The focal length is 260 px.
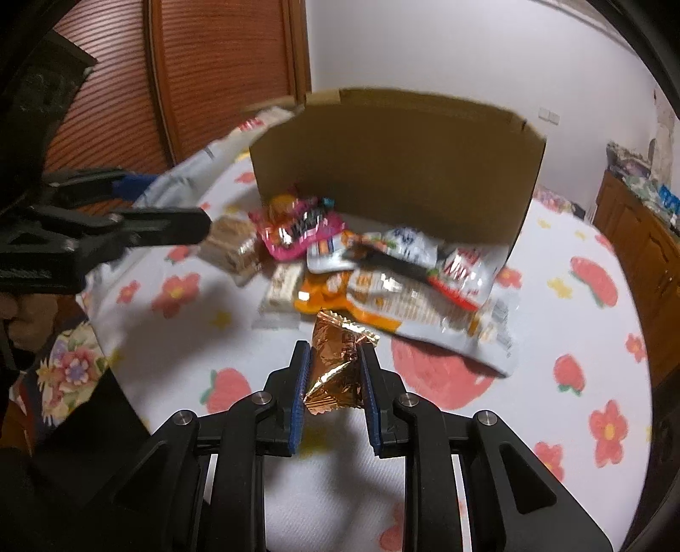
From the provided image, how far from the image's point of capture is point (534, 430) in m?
0.10

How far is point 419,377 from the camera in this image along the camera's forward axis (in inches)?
5.66

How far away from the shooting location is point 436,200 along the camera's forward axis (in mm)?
210

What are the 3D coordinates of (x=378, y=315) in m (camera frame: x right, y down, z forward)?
(0.030, 0.023, 0.173)

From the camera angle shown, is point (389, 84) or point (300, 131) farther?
point (389, 84)

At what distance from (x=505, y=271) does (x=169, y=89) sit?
100.0 cm

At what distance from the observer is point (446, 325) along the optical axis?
0.15 m

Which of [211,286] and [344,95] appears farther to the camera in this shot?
[344,95]

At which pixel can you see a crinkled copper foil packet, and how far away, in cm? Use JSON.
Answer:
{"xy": [338, 363], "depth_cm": 10.7}

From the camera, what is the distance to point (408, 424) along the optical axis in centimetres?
6.9

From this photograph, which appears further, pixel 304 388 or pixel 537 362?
pixel 537 362

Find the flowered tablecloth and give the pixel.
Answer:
(574, 348)

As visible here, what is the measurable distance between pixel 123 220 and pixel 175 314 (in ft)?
0.43

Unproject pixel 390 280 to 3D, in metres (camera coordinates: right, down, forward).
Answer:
(0.039, 0.000, 0.176)

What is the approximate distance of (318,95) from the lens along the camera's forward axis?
33.9cm

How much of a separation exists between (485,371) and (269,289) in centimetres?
15.9

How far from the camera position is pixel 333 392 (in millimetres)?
100

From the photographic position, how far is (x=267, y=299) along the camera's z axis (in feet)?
0.59

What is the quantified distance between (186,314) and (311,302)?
0.353 ft
